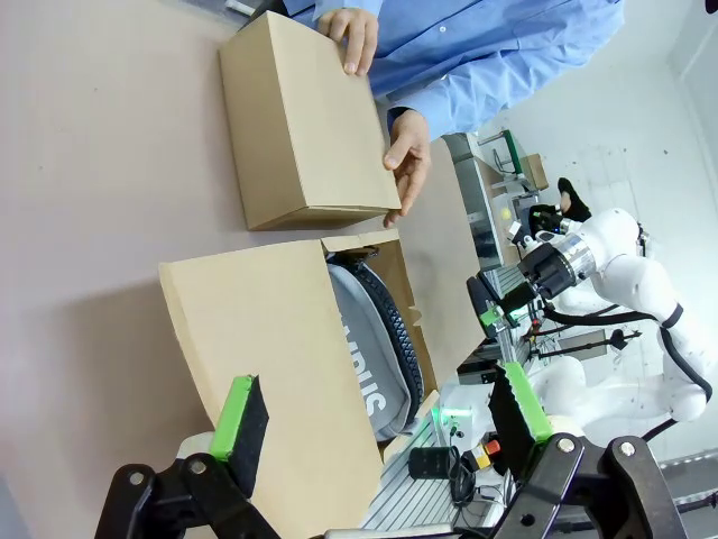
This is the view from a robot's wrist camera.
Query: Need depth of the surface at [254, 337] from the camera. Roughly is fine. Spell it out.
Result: two hundred sixty-seven millimetres
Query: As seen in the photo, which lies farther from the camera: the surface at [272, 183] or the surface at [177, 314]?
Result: the surface at [272, 183]
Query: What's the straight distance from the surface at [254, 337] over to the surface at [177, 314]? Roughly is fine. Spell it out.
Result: sixty-one millimetres
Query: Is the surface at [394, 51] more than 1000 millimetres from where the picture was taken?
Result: no
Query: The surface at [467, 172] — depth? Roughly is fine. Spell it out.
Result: two thousand three hundred twenty-eight millimetres
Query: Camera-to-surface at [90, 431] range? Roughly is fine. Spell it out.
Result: two hundred forty-three millimetres
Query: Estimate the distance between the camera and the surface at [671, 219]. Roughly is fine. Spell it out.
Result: two thousand four hundred thirty-one millimetres
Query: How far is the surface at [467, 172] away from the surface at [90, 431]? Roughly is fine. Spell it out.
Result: two thousand three hundred sixty-eight millimetres
